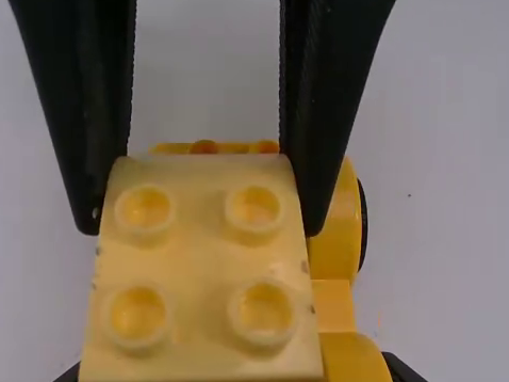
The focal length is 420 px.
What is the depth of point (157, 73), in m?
0.157
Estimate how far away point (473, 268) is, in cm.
12.0
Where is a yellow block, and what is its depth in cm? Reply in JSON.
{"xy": [201, 315], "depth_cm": 6.0}
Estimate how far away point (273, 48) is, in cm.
16.6
